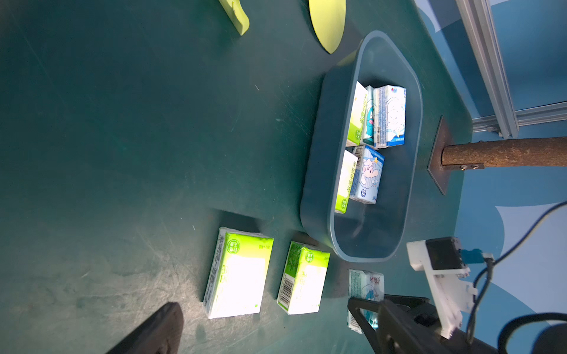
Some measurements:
Prompt: Which has the larger distance to the camera, the point at column 355, row 211 or the dull blue storage box at column 318, row 171?
1) the dull blue storage box at column 318, row 171
2) the point at column 355, row 211
Response: 2

Prompt: Tell me the distance between the light blue cartoon packet at column 365, row 288 and the dull blue storage box at column 318, row 171.
1) 13.8 inches
2) 28.8 inches
3) 60.4 inches
4) 6.6 inches
Response: 4

Prompt: What's the length of the vector from the point at column 355, row 211 to the point at column 273, row 24?
1) 5.7 inches
2) 10.0 inches
Response: 2

